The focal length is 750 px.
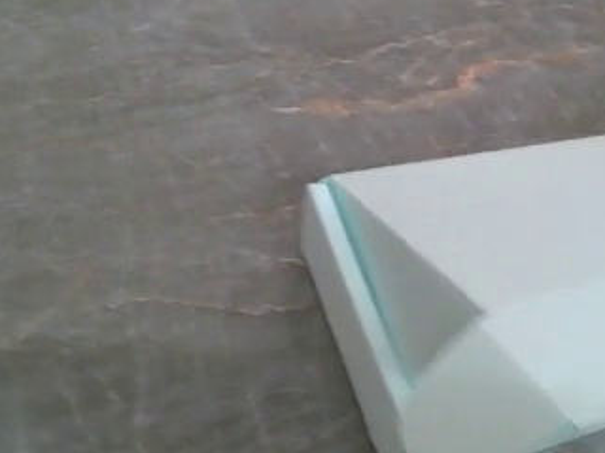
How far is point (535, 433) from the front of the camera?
0.452 ft

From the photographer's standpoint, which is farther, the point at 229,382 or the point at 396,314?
the point at 229,382

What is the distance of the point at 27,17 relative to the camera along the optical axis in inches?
13.50

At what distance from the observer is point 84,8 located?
0.352 meters

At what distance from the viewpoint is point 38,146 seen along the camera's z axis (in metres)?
0.303

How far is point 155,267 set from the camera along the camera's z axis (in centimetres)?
27.8

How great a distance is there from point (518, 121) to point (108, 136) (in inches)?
7.35

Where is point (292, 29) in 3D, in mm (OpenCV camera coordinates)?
(-4, -96, 366)

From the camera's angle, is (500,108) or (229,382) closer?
(229,382)

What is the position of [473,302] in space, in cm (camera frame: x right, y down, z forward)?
(4.0, 1.8, 17.0)

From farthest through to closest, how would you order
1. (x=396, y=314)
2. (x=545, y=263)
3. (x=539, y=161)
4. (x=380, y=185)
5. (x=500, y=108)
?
(x=500, y=108), (x=539, y=161), (x=380, y=185), (x=396, y=314), (x=545, y=263)

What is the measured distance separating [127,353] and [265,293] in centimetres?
5.3

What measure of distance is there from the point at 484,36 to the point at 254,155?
15.3 centimetres

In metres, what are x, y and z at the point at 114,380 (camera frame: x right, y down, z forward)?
(-0.061, 0.050, 0.251)

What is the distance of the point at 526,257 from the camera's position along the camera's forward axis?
19.1 cm

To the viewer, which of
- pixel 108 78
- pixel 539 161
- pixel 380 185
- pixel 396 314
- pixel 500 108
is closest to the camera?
pixel 396 314

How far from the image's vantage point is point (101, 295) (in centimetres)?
26.8

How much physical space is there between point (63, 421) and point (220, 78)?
0.540ft

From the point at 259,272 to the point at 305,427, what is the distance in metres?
0.062

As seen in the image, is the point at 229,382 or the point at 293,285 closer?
the point at 229,382

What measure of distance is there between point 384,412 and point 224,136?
144 mm

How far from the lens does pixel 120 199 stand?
29.4cm

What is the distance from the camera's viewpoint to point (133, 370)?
9.99 inches
